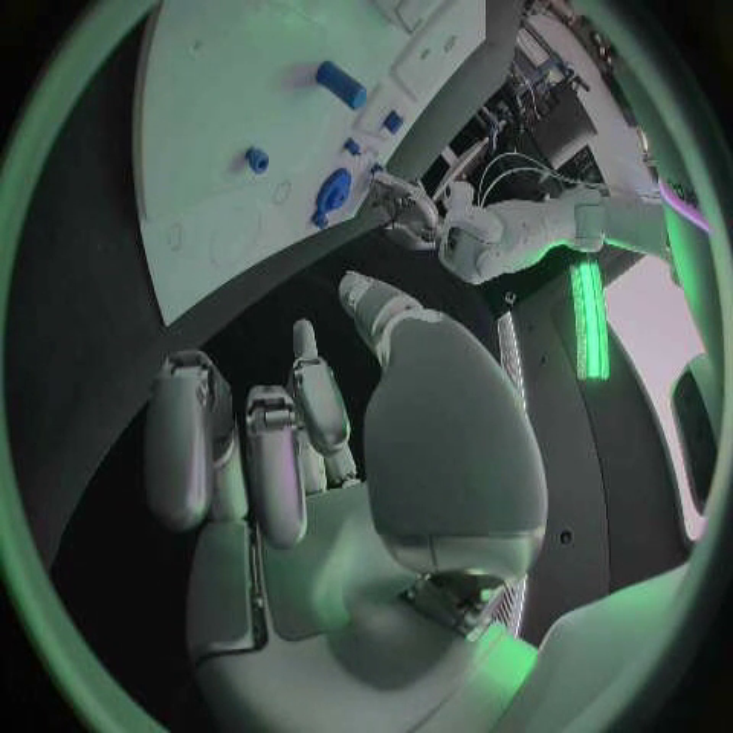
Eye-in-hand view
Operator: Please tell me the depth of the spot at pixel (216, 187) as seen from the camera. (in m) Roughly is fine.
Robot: 0.10 m
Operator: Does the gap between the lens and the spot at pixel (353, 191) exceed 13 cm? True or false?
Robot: True
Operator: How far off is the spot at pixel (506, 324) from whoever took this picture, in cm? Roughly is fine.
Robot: 222 cm
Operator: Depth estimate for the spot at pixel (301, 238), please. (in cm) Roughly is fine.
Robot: 30 cm
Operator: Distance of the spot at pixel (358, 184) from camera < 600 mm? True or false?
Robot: True
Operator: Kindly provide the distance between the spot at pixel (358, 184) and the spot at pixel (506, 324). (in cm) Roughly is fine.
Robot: 267 cm
